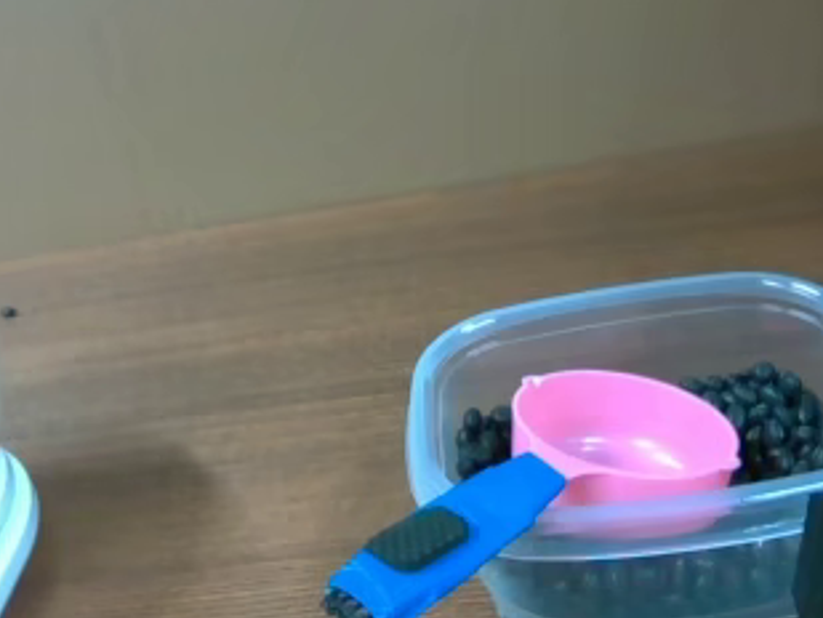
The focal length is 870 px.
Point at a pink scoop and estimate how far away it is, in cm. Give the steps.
Pixel: (637, 440)
Opposite edges: (512, 438), (736, 438)
Span in the image = 736 − 512 = 224 px
Real span ≈ 7.4 cm
Depth = focal length × real span / span in the image = 870 × 7.4 / 224 = 28.7 cm
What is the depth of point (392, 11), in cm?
57.3
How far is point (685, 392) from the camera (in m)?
0.306
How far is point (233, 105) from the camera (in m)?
0.603
